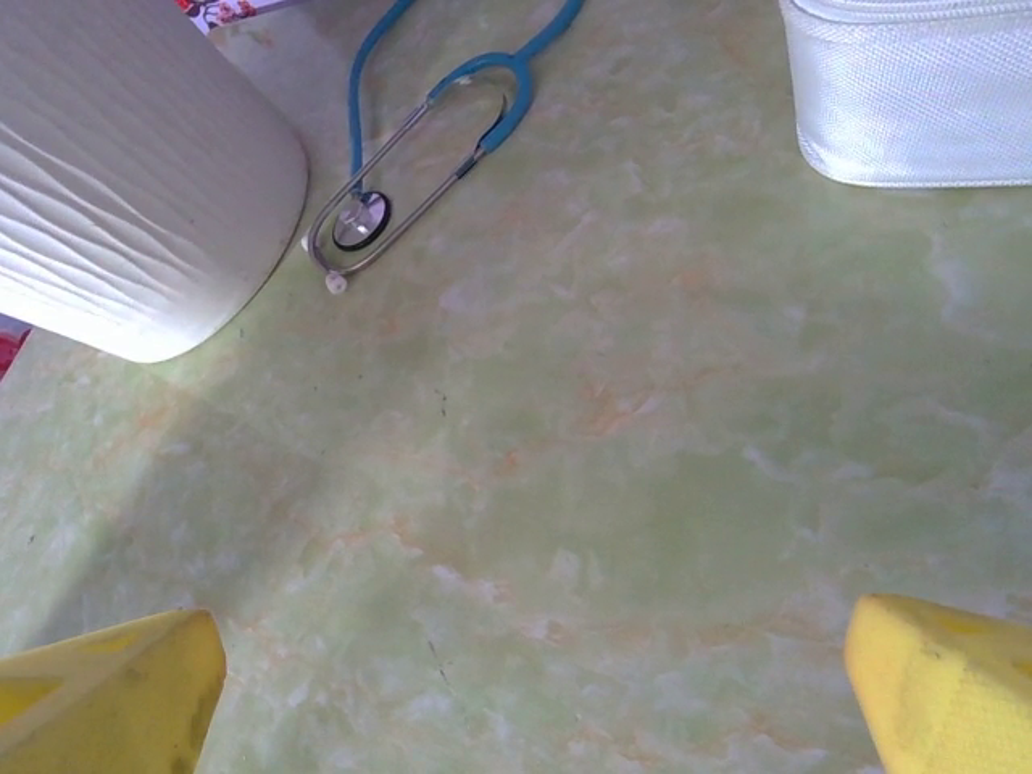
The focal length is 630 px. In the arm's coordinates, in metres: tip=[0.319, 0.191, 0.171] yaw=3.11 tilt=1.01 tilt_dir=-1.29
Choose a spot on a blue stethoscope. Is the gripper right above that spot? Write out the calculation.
Blue stethoscope: at (363, 210)
Going straight down, the gripper lands at: (732, 686)
Offset right in the image: about -0.183 m
Offset up in the image: about 0.288 m
Image right, in the arm's axes = (cos(yaw), sin(yaw)) = (cos(3.11), sin(3.11)) = (-1.000, 0.032)
Image up, in the arm's axes = (-sin(yaw), cos(yaw)) = (-0.032, -1.000)
Move = offset right * image right + offset up * image up = -0.183 * (-1.000, 0.032) + 0.288 * (-0.032, -1.000) = (0.174, -0.294) m
Target = tip + move = (0.319, 0.191) + (0.174, -0.294) = (0.493, -0.103) m
Distance to move = sqrt(0.174^2 + (-0.294)^2) = 0.342 m
Lined up (within 0.02 m)? 0.342 >= 0.02, so no
